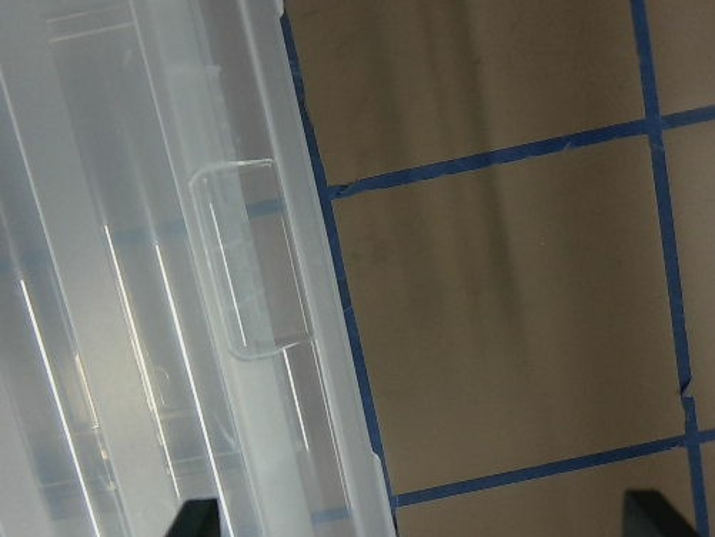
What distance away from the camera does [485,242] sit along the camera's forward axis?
1.552ft

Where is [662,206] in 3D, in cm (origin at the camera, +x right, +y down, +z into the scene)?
(21.8, -4.4, 47.1)

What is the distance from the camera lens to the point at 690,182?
0.468 metres

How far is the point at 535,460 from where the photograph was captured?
0.502m

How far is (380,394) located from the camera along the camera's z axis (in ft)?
1.610

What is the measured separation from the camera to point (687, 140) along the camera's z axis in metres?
0.463

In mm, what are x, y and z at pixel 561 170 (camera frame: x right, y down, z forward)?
(144, -69, 465)

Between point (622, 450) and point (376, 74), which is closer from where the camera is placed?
point (376, 74)

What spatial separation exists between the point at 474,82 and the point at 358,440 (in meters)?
0.272

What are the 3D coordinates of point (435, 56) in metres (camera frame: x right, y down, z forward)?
(0.053, -0.144, 0.451)

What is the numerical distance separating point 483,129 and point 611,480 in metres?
0.284

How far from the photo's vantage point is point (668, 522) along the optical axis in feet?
0.416

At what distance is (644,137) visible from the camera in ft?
1.518

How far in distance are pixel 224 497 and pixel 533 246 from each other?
27.4 centimetres

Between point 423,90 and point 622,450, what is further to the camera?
point 622,450

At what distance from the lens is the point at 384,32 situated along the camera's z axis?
0.448 meters

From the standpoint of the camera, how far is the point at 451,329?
1.585 feet

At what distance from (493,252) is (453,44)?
146 millimetres

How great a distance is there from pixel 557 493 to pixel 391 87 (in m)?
0.328

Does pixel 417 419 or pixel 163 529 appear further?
pixel 417 419

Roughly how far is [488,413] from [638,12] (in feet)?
0.989
